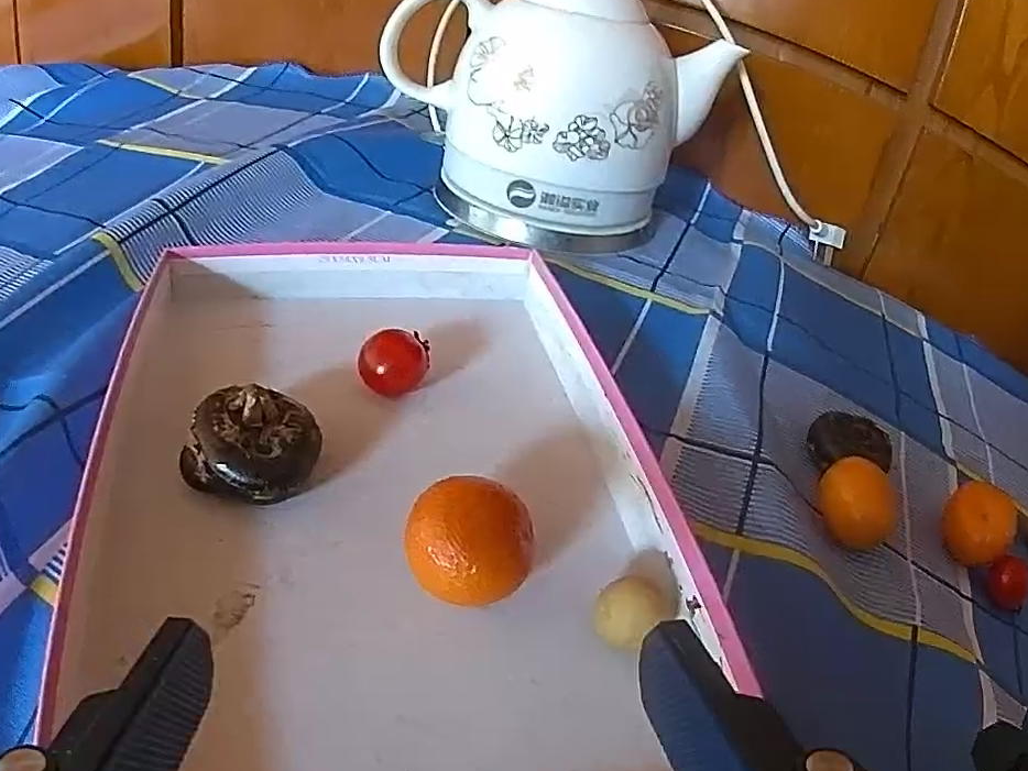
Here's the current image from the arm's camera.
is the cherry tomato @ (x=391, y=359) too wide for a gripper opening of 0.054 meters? Nope
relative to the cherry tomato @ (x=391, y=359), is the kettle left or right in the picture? right
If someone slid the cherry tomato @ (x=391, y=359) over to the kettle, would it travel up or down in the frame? up
